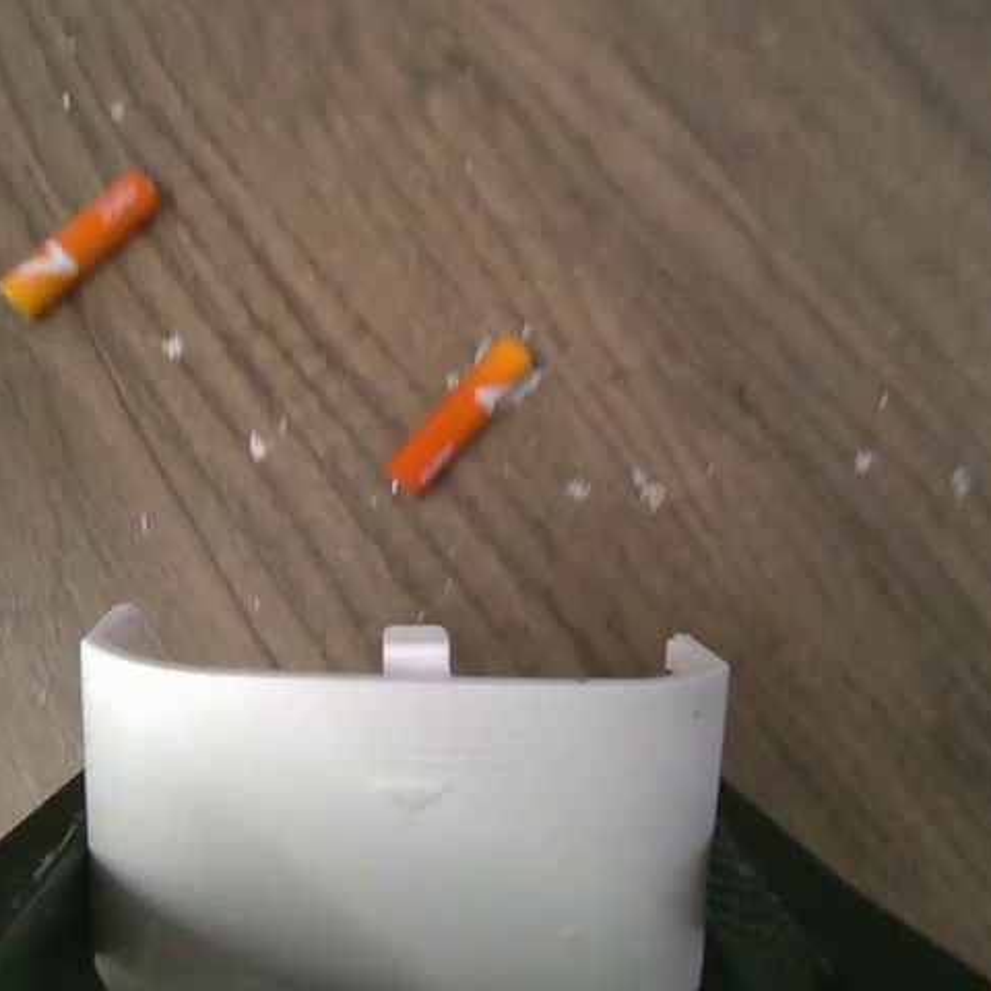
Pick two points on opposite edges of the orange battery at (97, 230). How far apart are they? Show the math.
Actual size ≈ 4.3 cm
Endpoints: (12, 305), (151, 184)
Size in the image = √((151 − 12)² + (305 − 184)²) = 184 px
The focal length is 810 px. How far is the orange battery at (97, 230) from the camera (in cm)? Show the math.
Distance from the camera = focal length × actual size / size in the image = 810 × 4.3 / 184 = 18.9 cm
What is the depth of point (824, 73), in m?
0.216
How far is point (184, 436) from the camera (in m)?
0.186
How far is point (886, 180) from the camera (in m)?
0.208
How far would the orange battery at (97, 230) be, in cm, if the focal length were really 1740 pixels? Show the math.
Distance from the camera = focal length × actual size / size in the image = 1740 × 4.3 / 184 = 40.7 cm
